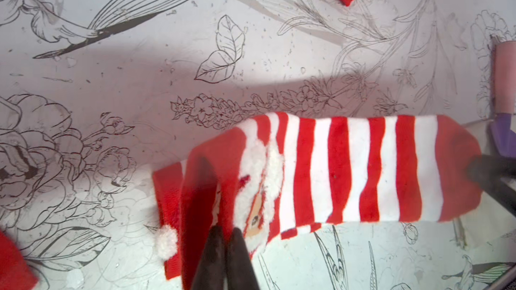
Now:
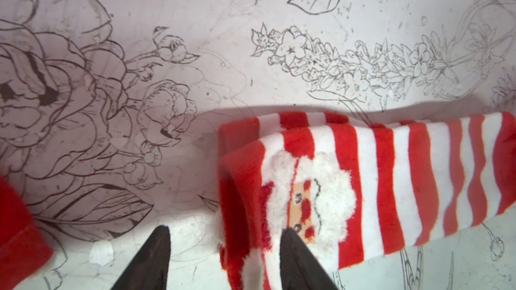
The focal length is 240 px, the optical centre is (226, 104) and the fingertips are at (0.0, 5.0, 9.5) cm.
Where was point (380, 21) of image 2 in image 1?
[268, 77]
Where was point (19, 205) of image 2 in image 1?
[13, 251]
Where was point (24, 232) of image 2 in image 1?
[17, 268]
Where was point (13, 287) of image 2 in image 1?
out of view
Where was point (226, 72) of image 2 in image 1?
[154, 134]
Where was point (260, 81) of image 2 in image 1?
[181, 135]
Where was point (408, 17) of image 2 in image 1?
[290, 70]
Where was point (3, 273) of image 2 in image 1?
out of view
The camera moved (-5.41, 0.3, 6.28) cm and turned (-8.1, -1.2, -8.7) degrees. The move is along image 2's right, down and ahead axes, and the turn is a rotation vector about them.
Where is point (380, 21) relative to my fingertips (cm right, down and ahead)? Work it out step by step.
Match in image 1: (268, 77)
Lens distortion: small
Corrected for the turn = (268, 77) rotated by (8.1, 1.2, 8.7) degrees = (281, 49)
Disparity in x = 281 − 380 = -99 px
Pixels from centre = 281 − 226 = 55 px
Depth = (focal length × move right − pixels from centre × move ahead) ÷ disparity = (240 × (-5.41) − 55 × 6.28) ÷ (-99) = (-1298.4 − 345.4) ÷ (-99) = -1643.8 ÷ (-99) = 16.6 cm
Right of the camera ≈ 10.7 cm
Down from the camera ≈ -5.4 cm
From the fingertips = (right, down, depth) − fingertips = (10.7, -5.4, 16.6) − (0.0, 5.0, 9.5) = (10.7, -10.4, 7.1) cm
Would closing now pinch that exact spot? no
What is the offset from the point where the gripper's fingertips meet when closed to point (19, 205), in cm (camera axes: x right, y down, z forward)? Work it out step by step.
Match in image 1: (13, 251)
Lens distortion: small, but non-square pixels can throw off triangulation
Depth by eye ≈ 10.3 cm
Right of the camera ≈ -8.9 cm
Down from the camera ≈ 4.1 cm
From the fingertips = (right, down, depth) − fingertips = (-8.9, 4.1, 10.3) − (0.0, 5.0, 9.5) = (-8.9, -0.9, 0.8) cm
Would closing now pinch that exact spot? no
